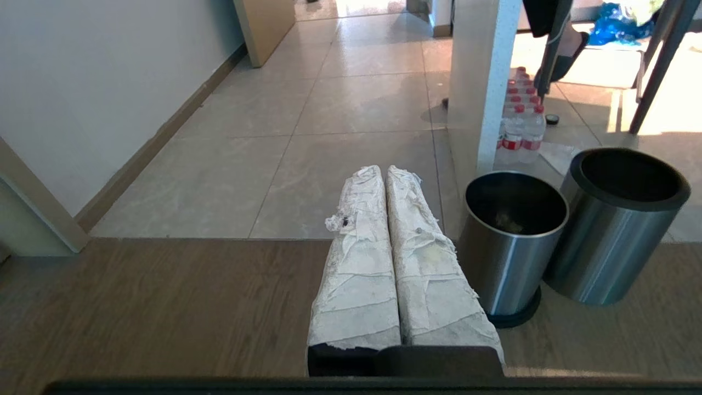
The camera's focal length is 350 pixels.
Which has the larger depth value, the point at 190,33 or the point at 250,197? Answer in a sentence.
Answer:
The point at 190,33 is farther.
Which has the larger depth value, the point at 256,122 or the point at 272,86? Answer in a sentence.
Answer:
The point at 272,86 is farther.
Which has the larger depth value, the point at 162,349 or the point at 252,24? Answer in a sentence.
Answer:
The point at 252,24 is farther.
